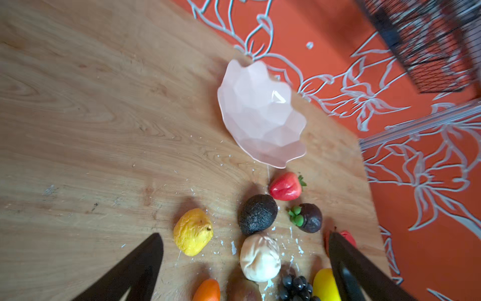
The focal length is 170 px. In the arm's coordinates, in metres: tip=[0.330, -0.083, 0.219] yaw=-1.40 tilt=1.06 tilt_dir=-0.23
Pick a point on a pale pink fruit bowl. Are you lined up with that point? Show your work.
Pale pink fruit bowl: at (264, 124)
Going straight down, the gripper lands at: (164, 238)
Offset right in the image ≈ 0.198 m
Offset up in the image ≈ 0.248 m
Image right, in the arm's axes = (cos(yaw), sin(yaw)) = (cos(-1.40), sin(-1.40)) = (0.170, -0.985)
Image up, in the arm's axes = (-sin(yaw), cos(yaw)) = (0.985, 0.170)
Move = offset right × image right + offset up × image up = 0.198 × (0.170, -0.985) + 0.248 × (0.985, 0.170) = (0.278, -0.153) m
Goal = tip + move = (0.330, -0.083) + (0.278, -0.153) = (0.608, -0.236) m
Distance to move = √(0.278² + (-0.153)²) = 0.317 m
Lined up (within 0.02 m)? 0.317 ≥ 0.02, so no
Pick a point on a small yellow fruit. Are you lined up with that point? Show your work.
Small yellow fruit: at (193, 229)
Going straight down, the gripper lands at: (164, 238)
Offset right in the image ≈ 0.025 m
Offset up in the image ≈ 0.010 m
Image right, in the arm's axes = (cos(yaw), sin(yaw)) = (cos(-1.40), sin(-1.40)) = (0.170, -0.985)
Image up, in the arm's axes = (-sin(yaw), cos(yaw)) = (0.985, 0.170)
Move = offset right × image right + offset up × image up = 0.025 × (0.170, -0.985) + 0.010 × (0.985, 0.170) = (0.014, -0.023) m
Goal = tip + move = (0.330, -0.083) + (0.014, -0.023) = (0.344, -0.106) m
Distance to move = √(0.014² + (-0.023)²) = 0.027 m
Lined up (within 0.02 m)? 0.027 ≥ 0.02, so no
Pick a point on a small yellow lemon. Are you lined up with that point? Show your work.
Small yellow lemon: at (324, 287)
Going straight down, the gripper lands at: (164, 238)
Offset right in the image ≈ 0.319 m
Offset up in the image ≈ -0.087 m
Image right, in the arm's axes = (cos(yaw), sin(yaw)) = (cos(-1.40), sin(-1.40)) = (0.170, -0.985)
Image up, in the arm's axes = (-sin(yaw), cos(yaw)) = (0.985, 0.170)
Move = offset right × image right + offset up × image up = 0.319 × (0.170, -0.985) + (-0.087) × (0.985, 0.170) = (-0.031, -0.329) m
Goal = tip + move = (0.330, -0.083) + (-0.031, -0.329) = (0.299, -0.412) m
Distance to move = √((-0.031)² + (-0.329)²) = 0.330 m
Lined up (within 0.02 m)? 0.330 ≥ 0.02, so no
